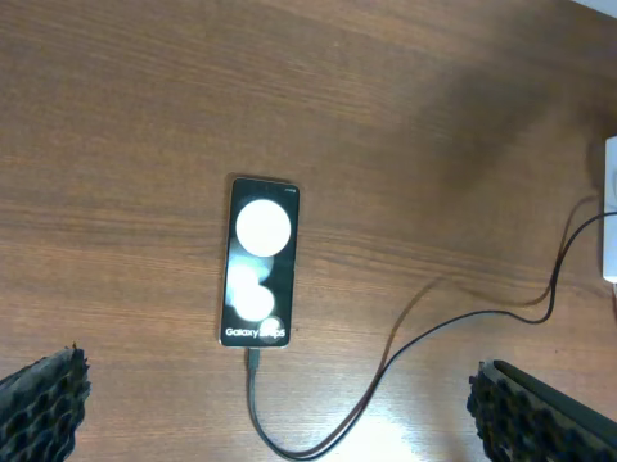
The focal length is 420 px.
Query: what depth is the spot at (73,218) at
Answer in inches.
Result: 14
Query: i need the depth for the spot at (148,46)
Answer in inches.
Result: 16
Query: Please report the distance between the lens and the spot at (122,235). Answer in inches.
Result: 15
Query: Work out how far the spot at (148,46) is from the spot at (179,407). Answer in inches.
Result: 14
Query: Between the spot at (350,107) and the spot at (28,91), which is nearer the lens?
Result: spot at (28,91)
